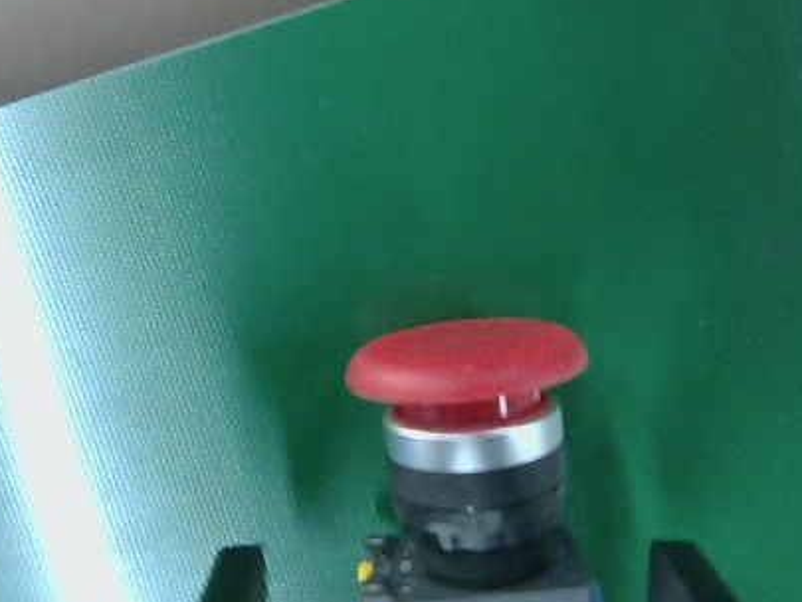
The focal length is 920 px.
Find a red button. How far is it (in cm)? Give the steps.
Location: (464, 373)
Endpoints: (347, 373), (579, 373)
Apparent size = 579 - 347 = 232 px
Real size ≈ 3.9 cm
Distance = focal length * real size / apparent size = 920 * 3.9 / 232 = 15.5 cm
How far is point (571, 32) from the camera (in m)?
0.162
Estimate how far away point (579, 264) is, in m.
0.166
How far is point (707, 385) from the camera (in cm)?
16.7
